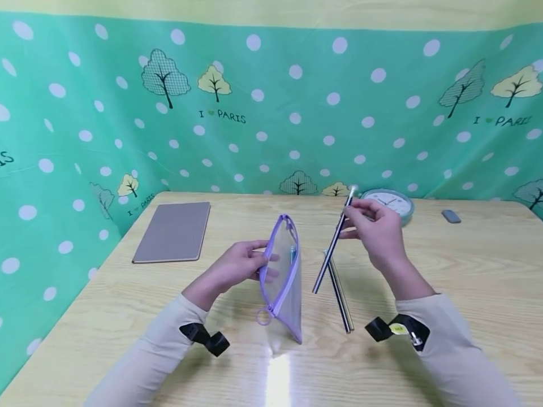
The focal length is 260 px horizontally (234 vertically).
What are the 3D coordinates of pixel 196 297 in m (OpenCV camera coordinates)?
(-0.103, 0.144, 0.359)

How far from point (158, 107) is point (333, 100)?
390mm

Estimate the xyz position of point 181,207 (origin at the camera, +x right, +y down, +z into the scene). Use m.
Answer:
(-0.247, 0.011, 0.713)

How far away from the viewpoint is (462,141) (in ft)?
2.042

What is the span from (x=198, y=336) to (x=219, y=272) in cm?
9.4

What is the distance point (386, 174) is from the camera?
0.683 m

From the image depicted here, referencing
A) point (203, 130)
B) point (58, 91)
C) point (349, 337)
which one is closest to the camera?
point (349, 337)

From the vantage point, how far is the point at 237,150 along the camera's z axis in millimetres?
664

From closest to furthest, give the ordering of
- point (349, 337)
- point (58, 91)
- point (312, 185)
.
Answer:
point (349, 337), point (58, 91), point (312, 185)

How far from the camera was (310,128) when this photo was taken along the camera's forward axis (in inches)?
23.56

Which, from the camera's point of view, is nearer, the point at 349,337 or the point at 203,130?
the point at 349,337

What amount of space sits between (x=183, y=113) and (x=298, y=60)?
0.934ft

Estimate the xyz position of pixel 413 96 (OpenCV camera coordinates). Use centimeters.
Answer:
(27.9, -23.4, 52.6)

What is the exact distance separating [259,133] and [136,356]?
514 mm

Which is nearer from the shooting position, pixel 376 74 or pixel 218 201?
pixel 376 74

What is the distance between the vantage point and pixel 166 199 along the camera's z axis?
754 millimetres

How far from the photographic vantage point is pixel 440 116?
0.571 m

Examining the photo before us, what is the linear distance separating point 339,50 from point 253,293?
0.526 metres

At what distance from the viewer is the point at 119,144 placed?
0.648 m

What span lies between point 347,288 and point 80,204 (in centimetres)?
54.8

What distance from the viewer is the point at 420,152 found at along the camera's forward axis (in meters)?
0.638

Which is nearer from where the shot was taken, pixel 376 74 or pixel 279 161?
pixel 376 74

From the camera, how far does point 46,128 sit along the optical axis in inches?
17.92
